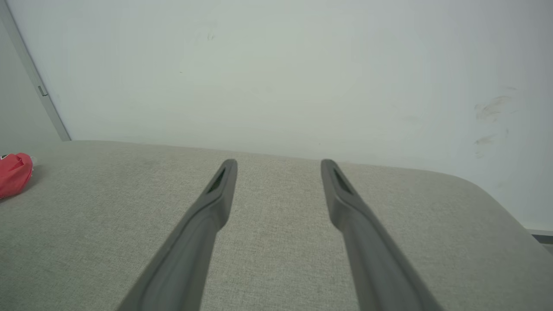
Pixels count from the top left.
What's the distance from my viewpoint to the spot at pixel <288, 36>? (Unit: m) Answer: Somewhere near 0.516 metres.
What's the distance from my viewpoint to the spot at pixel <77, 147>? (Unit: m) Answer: Somewhere near 0.535 metres.
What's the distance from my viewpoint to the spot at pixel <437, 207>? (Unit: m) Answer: Somewhere near 0.348 metres.
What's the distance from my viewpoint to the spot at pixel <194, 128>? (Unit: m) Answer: Somewhere near 0.682 metres.
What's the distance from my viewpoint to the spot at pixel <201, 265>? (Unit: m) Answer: Somewhere near 0.066 metres.
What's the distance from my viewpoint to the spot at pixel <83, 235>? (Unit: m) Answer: Somewhere near 0.278 metres.
